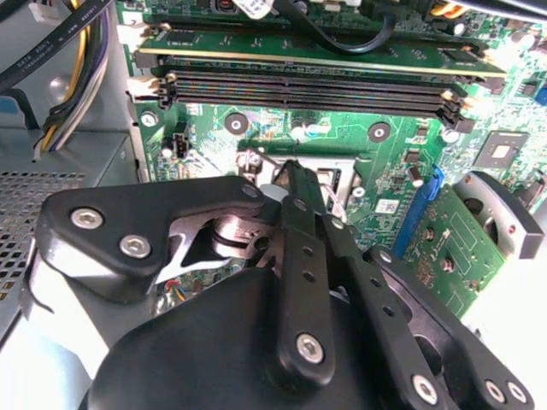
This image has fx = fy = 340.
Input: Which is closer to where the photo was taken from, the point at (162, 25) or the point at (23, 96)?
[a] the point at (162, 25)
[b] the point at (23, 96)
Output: a
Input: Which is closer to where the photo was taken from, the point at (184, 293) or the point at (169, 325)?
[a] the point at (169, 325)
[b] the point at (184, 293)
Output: a
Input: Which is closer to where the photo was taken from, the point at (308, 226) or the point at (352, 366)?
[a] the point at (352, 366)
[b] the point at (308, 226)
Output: a
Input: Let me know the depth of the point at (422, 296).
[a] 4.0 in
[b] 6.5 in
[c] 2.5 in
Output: a
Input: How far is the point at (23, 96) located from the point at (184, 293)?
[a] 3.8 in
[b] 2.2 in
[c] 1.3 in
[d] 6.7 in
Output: d
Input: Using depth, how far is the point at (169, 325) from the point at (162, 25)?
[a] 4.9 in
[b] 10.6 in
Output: a
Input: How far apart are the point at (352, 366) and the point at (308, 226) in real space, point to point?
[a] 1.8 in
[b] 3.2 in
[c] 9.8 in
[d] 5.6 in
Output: a
